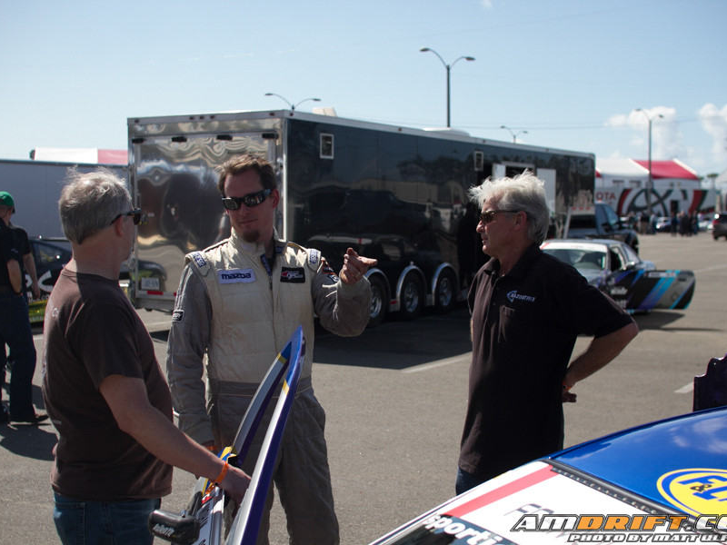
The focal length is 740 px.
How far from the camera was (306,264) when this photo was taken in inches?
121

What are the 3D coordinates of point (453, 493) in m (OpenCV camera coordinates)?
(0.59, 1.47, 4.89)

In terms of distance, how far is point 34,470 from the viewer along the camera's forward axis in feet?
17.4

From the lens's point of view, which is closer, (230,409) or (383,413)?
(230,409)

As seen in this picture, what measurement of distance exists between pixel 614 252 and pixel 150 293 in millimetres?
7834

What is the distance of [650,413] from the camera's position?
273 inches

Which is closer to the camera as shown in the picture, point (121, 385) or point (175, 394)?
point (121, 385)

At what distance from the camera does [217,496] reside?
2.01m

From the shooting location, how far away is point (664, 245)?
41.2 m

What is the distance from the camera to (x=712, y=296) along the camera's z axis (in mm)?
17406

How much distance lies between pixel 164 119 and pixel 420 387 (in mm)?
5707

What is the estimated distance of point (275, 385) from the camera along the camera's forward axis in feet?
7.08

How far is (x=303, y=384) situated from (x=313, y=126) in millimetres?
7935

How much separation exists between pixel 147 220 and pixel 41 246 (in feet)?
6.95

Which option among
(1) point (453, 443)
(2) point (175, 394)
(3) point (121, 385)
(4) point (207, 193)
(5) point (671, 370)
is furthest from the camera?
(4) point (207, 193)

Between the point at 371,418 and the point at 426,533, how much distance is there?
5054 mm

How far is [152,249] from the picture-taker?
11307mm

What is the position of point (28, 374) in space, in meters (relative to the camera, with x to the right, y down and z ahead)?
(-2.89, 0.88, 6.42)

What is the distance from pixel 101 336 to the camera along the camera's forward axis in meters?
2.12

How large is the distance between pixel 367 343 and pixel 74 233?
8814 mm

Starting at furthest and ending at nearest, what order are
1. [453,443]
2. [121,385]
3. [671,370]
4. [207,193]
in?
[207,193] > [671,370] > [453,443] > [121,385]

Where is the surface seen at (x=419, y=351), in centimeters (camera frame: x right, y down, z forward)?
(78, 110, 1034)

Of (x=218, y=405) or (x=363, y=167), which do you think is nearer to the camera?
(x=218, y=405)
